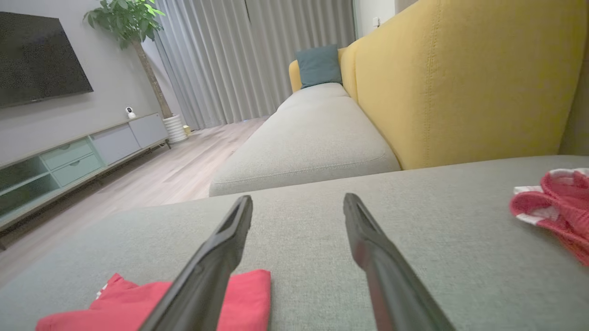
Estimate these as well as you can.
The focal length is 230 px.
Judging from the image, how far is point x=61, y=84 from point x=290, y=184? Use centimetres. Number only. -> 283.8
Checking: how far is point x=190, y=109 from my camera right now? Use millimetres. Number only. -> 3886
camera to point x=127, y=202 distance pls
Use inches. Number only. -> 64.5
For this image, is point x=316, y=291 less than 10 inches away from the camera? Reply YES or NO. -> YES.
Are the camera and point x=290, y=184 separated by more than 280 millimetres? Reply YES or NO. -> YES.
